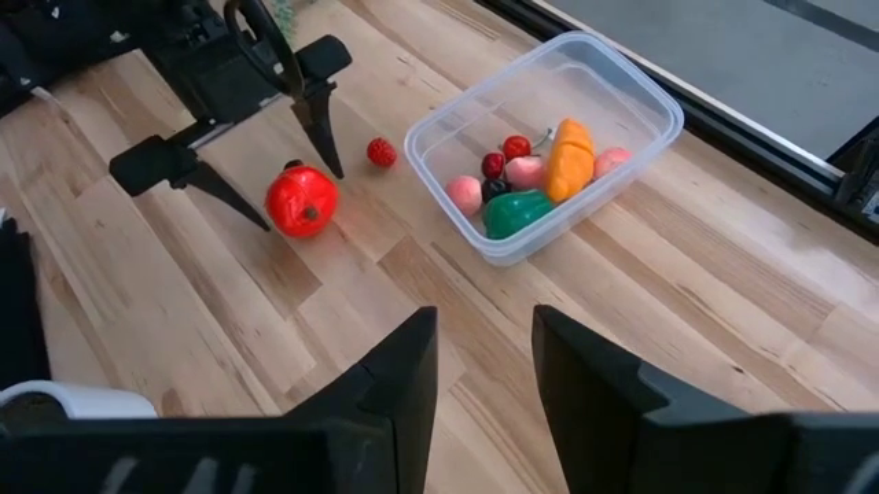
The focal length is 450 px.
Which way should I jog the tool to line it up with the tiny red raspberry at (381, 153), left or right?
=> Left.
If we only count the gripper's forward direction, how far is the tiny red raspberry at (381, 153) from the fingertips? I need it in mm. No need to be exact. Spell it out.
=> Three hundred fifteen millimetres.
